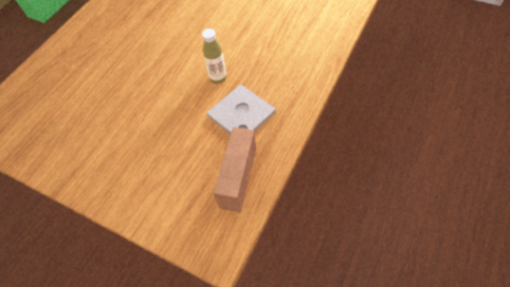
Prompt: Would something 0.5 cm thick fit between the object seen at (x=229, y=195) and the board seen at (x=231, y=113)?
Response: Yep

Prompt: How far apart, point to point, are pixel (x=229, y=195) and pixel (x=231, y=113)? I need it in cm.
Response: About 25.6 cm

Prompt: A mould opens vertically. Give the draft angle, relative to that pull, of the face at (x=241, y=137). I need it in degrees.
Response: About 90°

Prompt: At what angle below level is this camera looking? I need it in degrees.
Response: About 58°

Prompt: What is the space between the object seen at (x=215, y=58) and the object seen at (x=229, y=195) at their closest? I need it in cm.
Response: About 20.4 cm

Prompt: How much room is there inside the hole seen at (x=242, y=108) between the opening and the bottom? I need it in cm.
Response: About 0.8 cm

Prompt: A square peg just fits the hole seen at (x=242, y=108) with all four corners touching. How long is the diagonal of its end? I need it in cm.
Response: About 3.5 cm

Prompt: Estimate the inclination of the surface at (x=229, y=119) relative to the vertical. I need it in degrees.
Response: About 90°

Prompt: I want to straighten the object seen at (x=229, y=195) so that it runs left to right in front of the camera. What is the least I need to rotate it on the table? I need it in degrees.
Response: About 78°

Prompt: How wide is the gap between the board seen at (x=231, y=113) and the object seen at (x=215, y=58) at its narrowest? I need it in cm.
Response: About 5.2 cm

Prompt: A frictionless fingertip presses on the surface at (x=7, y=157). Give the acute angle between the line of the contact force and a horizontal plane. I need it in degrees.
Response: About 90°

